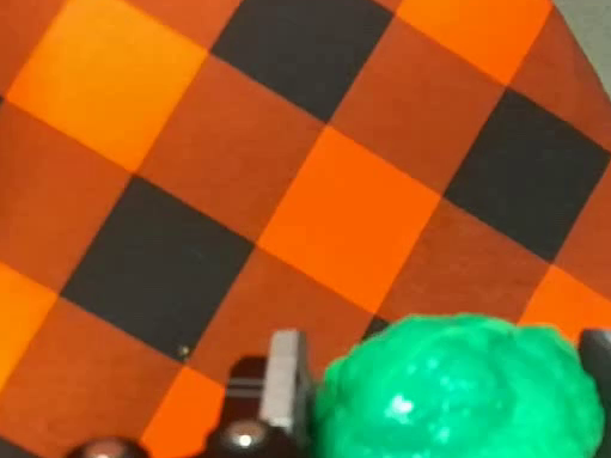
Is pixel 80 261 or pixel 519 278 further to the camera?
pixel 519 278

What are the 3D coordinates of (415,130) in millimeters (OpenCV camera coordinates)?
(33, -29, 268)

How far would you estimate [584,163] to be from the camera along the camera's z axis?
0.909 feet

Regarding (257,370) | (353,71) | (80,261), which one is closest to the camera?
(257,370)

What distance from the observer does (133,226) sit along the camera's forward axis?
0.249 metres

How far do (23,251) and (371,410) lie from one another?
0.450ft

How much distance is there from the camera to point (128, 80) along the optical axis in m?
0.254

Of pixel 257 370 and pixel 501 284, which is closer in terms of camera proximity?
pixel 257 370

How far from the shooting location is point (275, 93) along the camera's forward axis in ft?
0.858

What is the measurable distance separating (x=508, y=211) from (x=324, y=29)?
3.08 inches

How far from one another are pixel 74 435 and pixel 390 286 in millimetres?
101

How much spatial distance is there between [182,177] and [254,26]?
50 millimetres

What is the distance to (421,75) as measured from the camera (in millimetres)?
270

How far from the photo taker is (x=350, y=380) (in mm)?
150

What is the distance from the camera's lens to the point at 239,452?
120 mm

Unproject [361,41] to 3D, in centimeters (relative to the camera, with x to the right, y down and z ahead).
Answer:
(1.7, -5.6, 26.8)

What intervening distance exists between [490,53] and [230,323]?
11.5cm

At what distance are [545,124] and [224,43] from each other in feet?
0.334

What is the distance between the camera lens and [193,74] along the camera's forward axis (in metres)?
0.257

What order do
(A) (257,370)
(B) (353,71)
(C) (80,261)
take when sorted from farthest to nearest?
(B) (353,71) > (C) (80,261) > (A) (257,370)

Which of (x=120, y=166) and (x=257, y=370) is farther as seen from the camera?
(x=120, y=166)

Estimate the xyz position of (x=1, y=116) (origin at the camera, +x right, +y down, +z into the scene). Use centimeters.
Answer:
(-8.5, -3.1, 24.6)

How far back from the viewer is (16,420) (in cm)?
23.6
